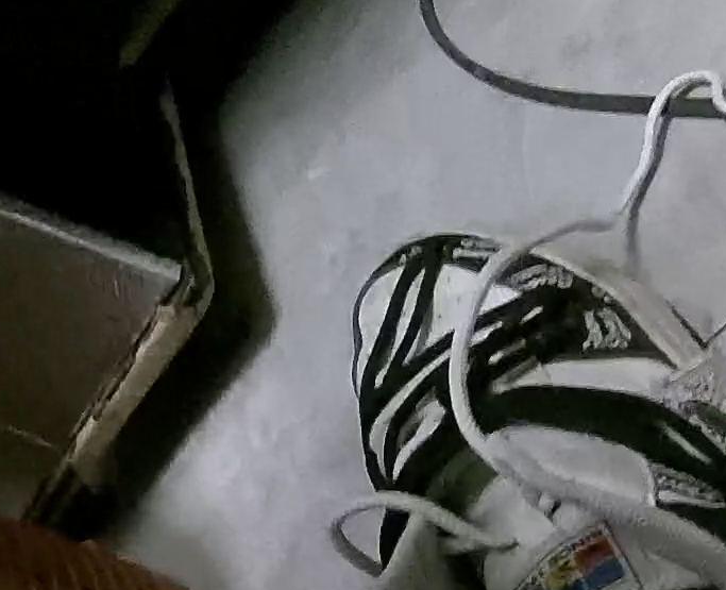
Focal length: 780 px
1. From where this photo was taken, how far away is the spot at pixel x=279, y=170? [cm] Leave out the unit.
54.1
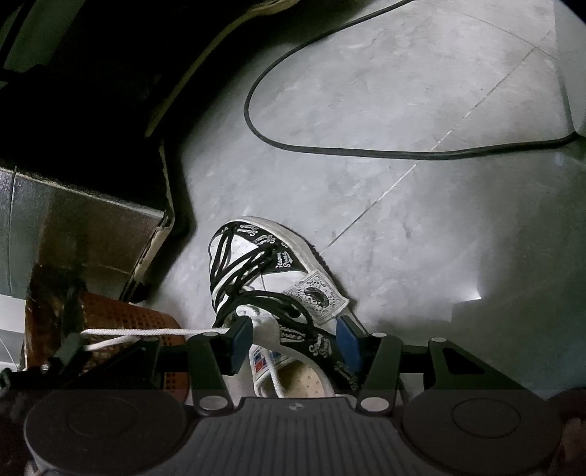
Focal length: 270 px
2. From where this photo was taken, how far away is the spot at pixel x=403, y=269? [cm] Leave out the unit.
22.8
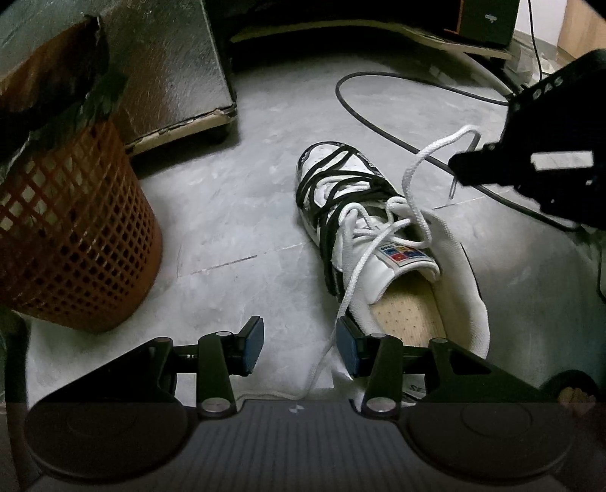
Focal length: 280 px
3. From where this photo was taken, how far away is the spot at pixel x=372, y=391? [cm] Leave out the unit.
6.5
